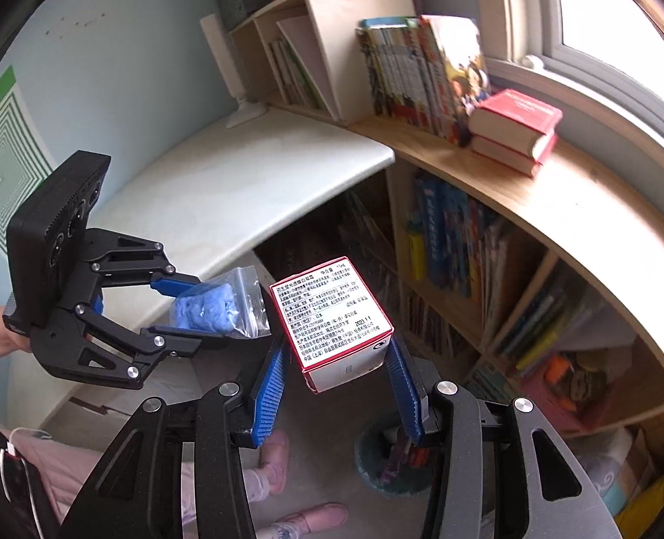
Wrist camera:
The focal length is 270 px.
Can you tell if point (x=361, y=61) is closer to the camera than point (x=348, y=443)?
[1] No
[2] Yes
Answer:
[2] Yes
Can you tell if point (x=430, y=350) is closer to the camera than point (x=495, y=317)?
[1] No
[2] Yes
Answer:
[1] No
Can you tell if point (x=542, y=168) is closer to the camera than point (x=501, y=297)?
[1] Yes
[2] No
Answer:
[1] Yes
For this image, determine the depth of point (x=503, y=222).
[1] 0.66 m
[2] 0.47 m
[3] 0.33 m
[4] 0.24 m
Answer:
[3] 0.33 m
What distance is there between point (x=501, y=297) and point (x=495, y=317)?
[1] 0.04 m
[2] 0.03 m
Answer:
[1] 0.04 m
